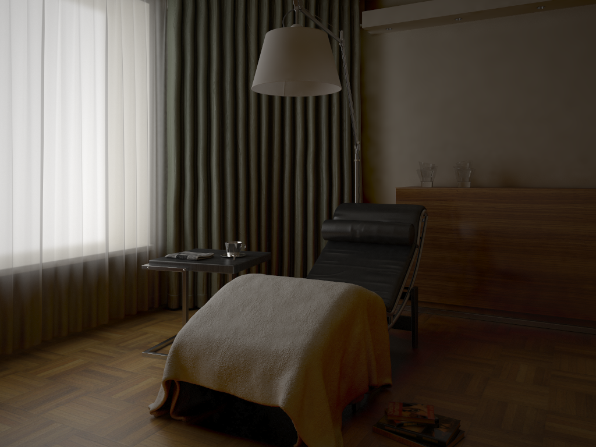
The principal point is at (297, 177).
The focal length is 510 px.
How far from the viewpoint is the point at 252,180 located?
153 inches

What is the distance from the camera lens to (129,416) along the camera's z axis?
2.09m

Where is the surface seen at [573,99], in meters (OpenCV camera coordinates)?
(1.93, -0.55, 3.61)

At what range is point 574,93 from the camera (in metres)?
3.61

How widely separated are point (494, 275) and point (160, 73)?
8.93 feet

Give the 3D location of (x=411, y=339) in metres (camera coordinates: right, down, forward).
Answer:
(0.68, 0.97, 3.09)

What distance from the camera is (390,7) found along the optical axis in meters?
4.00

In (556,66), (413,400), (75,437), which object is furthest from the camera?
(556,66)

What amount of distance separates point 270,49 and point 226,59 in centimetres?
147

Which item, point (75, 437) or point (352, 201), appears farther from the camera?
point (352, 201)

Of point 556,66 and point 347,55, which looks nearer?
point 556,66

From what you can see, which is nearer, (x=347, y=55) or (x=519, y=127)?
(x=519, y=127)

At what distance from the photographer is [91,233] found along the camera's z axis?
3.19 m

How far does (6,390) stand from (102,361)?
0.47 m

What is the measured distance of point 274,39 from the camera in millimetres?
2434

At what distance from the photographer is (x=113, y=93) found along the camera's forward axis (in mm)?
3374

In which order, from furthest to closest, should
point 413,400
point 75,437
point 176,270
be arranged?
point 176,270 → point 413,400 → point 75,437

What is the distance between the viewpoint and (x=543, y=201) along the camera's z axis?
130 inches

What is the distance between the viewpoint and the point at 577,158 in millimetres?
3600

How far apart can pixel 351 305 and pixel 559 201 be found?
1895 mm

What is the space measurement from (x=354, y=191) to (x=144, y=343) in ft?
6.41

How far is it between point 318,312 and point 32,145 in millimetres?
1902

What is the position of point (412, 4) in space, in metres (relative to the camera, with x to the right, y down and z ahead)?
(0.87, -1.31, 3.92)
